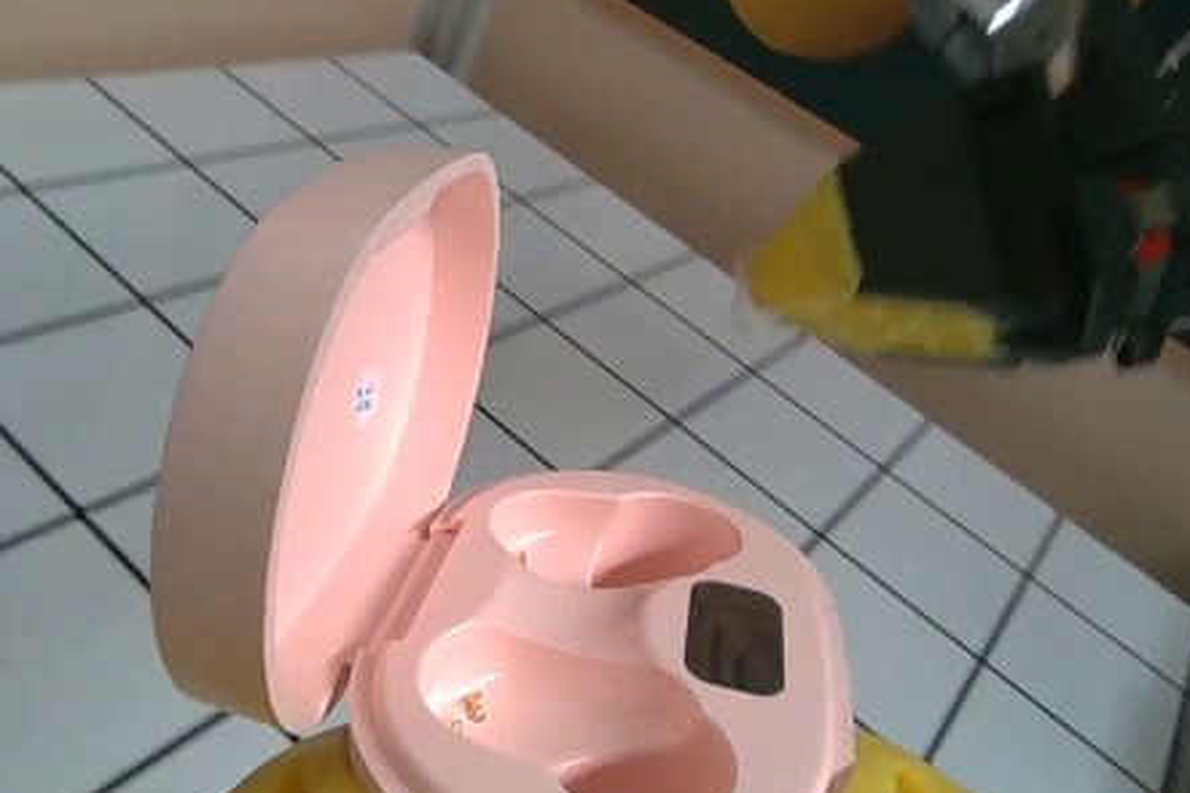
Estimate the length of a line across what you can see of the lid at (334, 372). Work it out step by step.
Actual size ≈ 4.5 cm
Edge pixels: (234, 708), (401, 150)
Apparent size = √((401 - 234)² + (708 - 150)²) = 582 px
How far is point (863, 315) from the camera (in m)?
0.278
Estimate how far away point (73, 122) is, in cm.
59.7
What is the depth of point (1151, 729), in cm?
54.1
